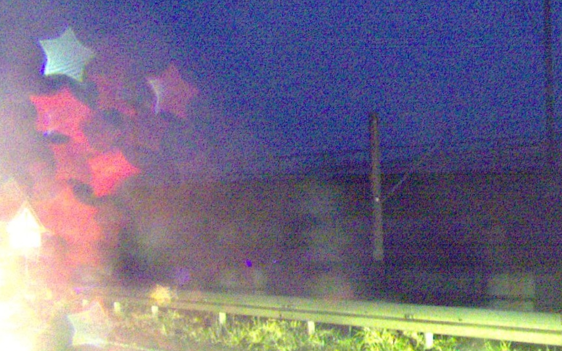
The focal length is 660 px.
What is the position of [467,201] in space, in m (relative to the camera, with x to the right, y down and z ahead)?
(5.81, 0.77, 19.92)

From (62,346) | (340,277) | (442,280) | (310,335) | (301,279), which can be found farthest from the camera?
(301,279)

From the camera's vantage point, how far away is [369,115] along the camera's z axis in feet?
48.5

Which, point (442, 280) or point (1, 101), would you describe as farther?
point (442, 280)

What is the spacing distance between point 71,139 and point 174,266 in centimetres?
3247

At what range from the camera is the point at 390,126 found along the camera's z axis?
1533cm

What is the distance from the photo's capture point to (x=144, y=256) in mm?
52654

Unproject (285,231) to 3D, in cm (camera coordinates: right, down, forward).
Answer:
(31, 324, 3926)

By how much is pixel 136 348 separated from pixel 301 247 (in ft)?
92.1

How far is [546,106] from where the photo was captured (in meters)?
24.2

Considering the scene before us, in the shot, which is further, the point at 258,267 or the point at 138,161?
the point at 138,161

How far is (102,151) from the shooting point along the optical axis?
57.3ft

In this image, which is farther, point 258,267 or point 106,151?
point 258,267

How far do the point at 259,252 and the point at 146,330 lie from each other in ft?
73.2

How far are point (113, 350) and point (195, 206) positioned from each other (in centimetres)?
2067

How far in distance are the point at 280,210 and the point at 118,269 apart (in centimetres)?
3185

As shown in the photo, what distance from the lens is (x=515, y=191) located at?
59.0ft

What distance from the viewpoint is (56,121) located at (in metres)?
17.3

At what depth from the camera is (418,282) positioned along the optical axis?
30646 millimetres

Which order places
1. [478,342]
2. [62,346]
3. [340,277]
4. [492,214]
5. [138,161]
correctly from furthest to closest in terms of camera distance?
[138,161] → [340,277] → [492,214] → [62,346] → [478,342]

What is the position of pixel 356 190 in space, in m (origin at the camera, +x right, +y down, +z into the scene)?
(2.64, 0.52, 22.66)

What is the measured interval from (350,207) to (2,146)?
12.2m

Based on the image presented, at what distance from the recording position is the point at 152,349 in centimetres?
977
